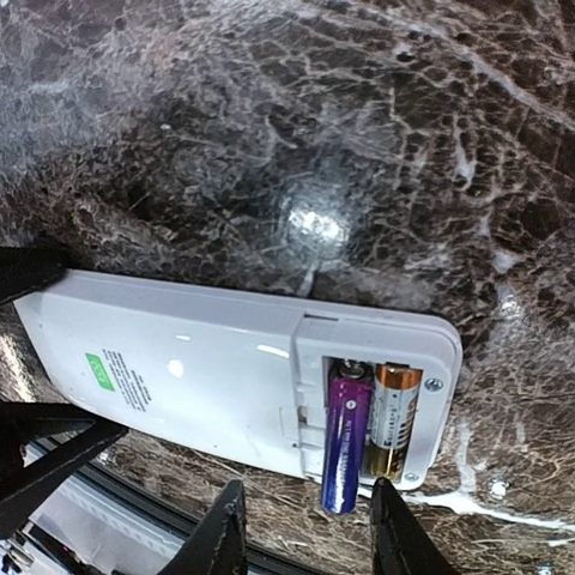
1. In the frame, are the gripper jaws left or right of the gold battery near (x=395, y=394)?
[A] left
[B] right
A
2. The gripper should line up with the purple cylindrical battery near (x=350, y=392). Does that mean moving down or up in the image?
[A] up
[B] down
A
